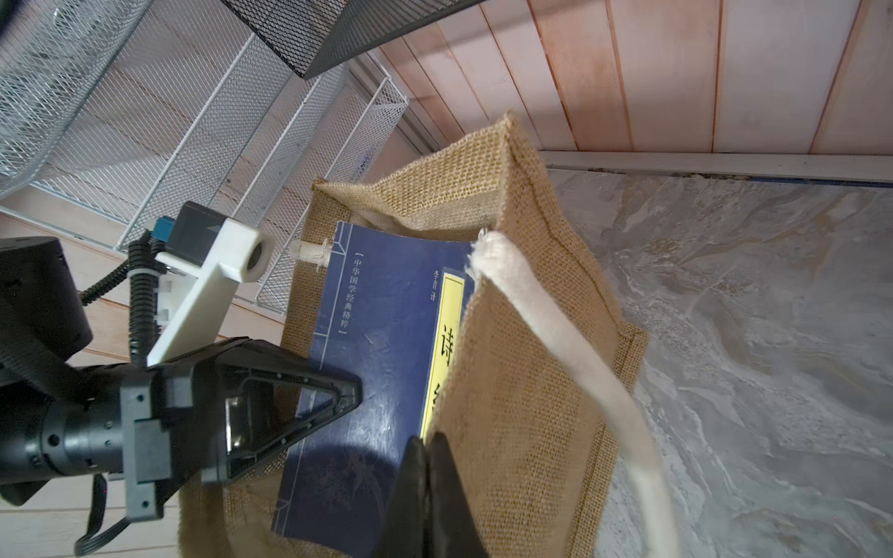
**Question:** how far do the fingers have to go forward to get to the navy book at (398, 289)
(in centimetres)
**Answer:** 9.3

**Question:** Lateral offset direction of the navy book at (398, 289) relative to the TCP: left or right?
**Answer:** left

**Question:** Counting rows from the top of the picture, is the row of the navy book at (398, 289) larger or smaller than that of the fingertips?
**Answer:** smaller

